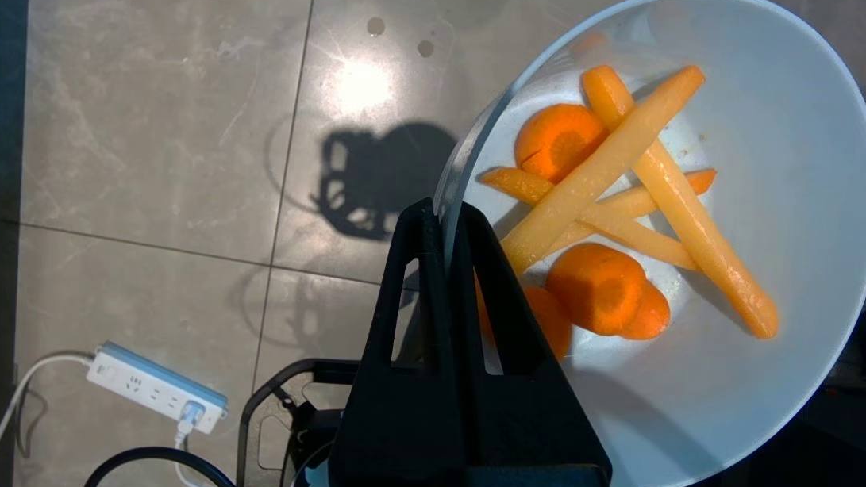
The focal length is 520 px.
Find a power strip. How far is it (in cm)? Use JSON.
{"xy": [140, 380], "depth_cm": 78.8}
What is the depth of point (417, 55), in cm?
73.4
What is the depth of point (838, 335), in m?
0.139
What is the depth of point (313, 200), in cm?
77.1
